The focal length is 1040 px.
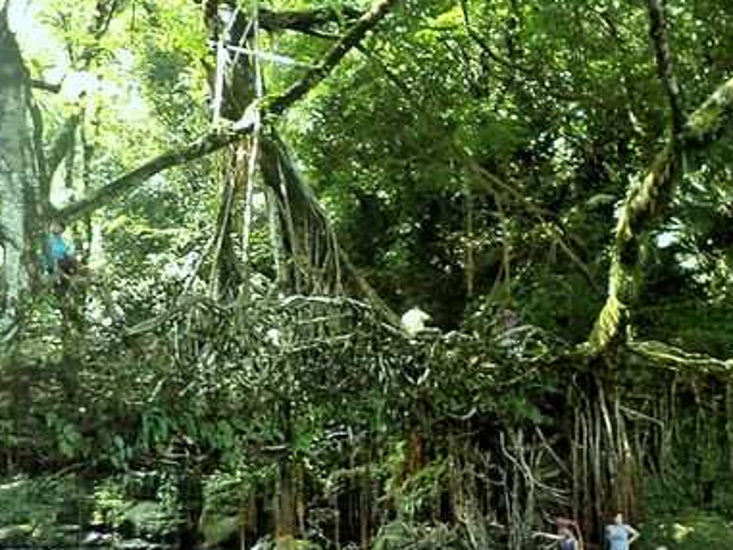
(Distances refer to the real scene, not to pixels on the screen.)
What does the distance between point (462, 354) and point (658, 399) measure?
3.28m

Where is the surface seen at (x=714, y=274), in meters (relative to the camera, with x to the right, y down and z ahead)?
(5.81, -0.02, 16.94)

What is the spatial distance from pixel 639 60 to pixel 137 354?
414 inches

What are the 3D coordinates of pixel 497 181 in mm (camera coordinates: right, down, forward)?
(2030, -1440, 16011)

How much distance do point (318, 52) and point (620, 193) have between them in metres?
5.85

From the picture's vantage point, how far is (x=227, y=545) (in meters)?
19.7

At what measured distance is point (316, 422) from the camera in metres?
12.4

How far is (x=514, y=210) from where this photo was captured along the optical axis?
18.3 m

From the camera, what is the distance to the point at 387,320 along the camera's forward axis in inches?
530

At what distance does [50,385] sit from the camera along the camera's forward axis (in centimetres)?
895

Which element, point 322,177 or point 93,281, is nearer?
point 93,281

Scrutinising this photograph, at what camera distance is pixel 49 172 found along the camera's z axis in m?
10.1

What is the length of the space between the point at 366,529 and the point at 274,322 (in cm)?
692

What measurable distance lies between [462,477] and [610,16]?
737 cm

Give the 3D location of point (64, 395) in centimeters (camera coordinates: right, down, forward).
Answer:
(-256, 103, 900)

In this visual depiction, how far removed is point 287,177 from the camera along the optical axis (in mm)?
14022

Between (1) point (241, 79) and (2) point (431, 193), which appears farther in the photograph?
(2) point (431, 193)

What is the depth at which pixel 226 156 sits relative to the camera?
1304cm

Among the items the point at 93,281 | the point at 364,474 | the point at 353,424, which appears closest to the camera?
the point at 93,281

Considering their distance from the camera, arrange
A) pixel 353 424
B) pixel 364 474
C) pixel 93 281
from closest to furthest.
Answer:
pixel 93 281 < pixel 353 424 < pixel 364 474

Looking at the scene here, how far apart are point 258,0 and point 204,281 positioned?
3730mm

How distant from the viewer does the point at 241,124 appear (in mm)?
12619

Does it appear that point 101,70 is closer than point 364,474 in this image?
Yes
